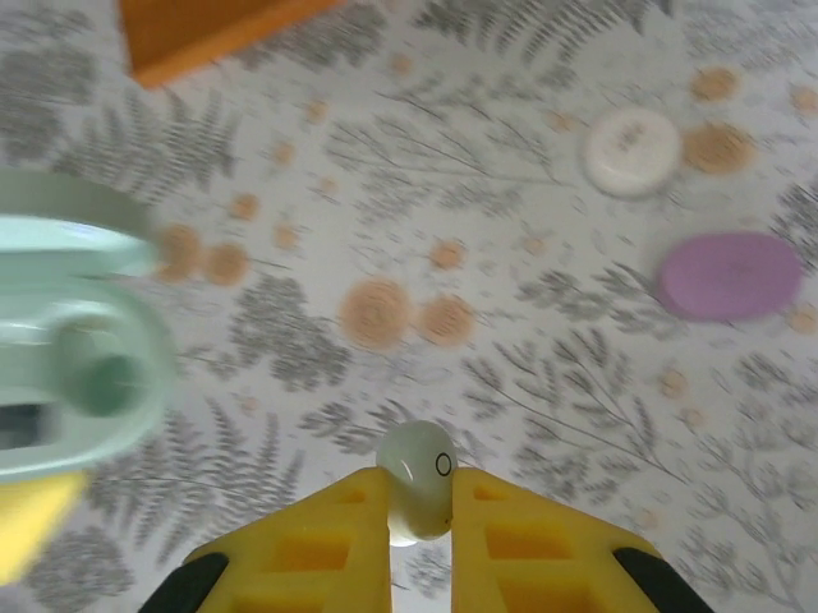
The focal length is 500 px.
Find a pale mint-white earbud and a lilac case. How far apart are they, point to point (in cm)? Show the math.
Pale mint-white earbud: at (416, 452), depth ≈ 8.9 cm
Lilac case: at (739, 275), depth ≈ 23.1 cm
Gap in the image plane ≈ 15.7 cm
Depth gap = 23.1 - 8.9 = 14.2 cm
Straight-line distance = √(gap in the image plane² + depth gap²) = √(15.7² + 14.2²) = 21.2 cm
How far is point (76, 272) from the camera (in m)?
0.10
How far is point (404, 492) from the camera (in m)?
0.09
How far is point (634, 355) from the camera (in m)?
0.26
